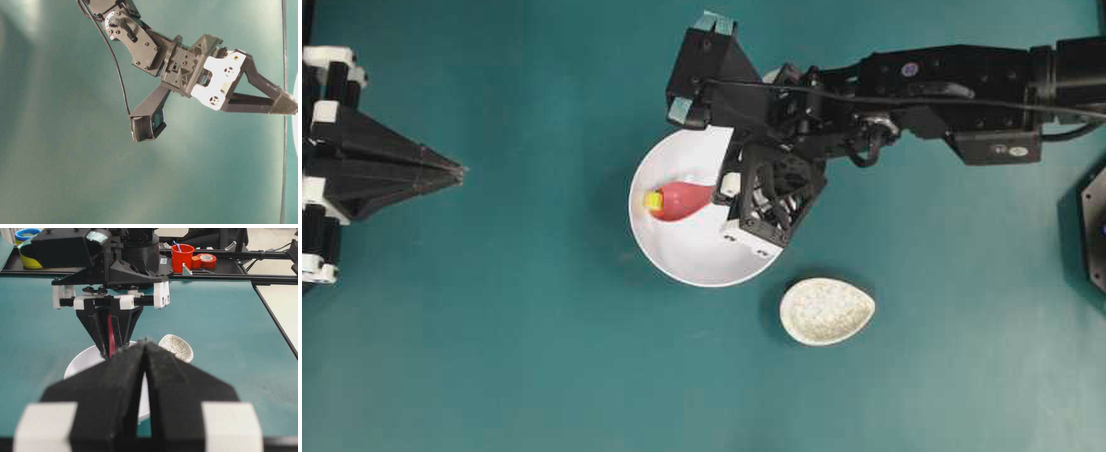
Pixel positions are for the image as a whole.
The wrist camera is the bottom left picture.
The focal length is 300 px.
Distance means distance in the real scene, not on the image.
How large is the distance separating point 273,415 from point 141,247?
1.498ft

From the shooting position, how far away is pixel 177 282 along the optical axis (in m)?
0.776

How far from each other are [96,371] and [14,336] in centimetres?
55.7

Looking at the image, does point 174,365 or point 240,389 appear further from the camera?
point 240,389

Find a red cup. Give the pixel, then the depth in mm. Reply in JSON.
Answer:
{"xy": [182, 257], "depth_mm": 804}

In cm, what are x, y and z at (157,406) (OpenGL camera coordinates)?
(0.3, -1.5, -6.4)

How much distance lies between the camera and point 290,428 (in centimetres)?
43.4

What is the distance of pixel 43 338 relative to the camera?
0.577m

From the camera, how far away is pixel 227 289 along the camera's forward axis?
0.751 metres

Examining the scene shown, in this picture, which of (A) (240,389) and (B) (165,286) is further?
(A) (240,389)

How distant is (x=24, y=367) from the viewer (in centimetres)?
51.4

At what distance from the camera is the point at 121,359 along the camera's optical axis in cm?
8.8

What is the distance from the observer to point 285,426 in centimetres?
43.7

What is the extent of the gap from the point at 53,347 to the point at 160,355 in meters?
0.499

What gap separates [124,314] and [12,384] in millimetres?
273

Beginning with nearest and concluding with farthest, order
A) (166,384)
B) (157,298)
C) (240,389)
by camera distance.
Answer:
1. (166,384)
2. (157,298)
3. (240,389)

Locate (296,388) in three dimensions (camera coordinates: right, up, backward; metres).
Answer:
(0.257, -0.085, -0.495)

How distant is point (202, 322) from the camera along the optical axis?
636mm
